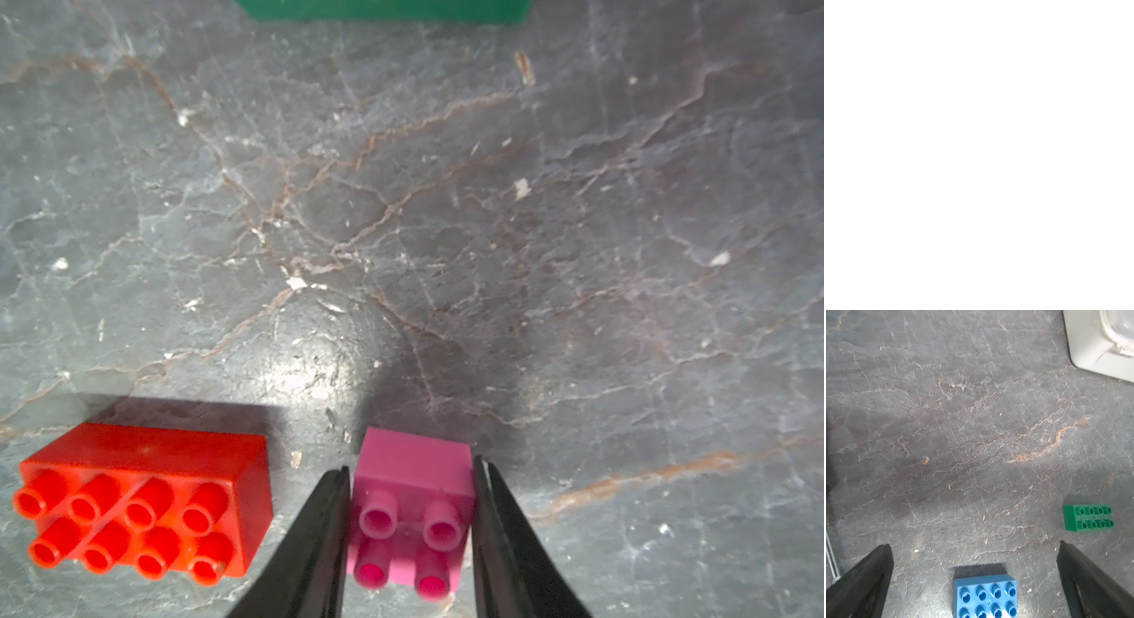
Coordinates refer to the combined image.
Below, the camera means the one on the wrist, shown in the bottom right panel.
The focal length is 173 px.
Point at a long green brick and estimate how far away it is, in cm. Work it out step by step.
Location: (1088, 517)
Endpoints: (1064, 519), (1112, 516)
Apparent size = √((1112 - 1064)² + (519 - 516)²) = 48 px
True size ≈ 6.8 cm
Depth = focal length · true size / apparent size = 173 · 6.8 / 48 = 24.5 cm
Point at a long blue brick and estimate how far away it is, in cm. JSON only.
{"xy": [986, 597], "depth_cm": 16.5}
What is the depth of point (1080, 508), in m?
0.222
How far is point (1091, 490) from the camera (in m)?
0.264
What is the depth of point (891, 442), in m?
0.194
